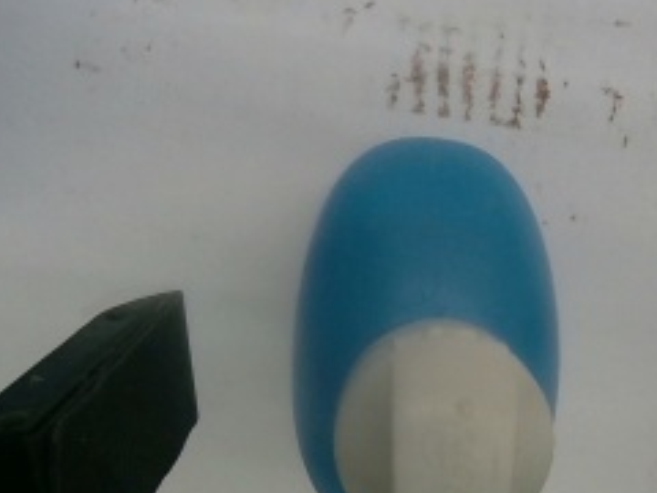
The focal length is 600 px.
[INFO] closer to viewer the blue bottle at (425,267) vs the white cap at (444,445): The white cap
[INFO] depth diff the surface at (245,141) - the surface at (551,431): 19 cm
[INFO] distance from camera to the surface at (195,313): 28 cm
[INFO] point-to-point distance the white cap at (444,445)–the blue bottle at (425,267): 4 cm
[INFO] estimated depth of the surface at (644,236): 26 cm
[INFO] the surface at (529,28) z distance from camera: 26 cm
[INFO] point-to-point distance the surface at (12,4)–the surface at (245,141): 11 cm
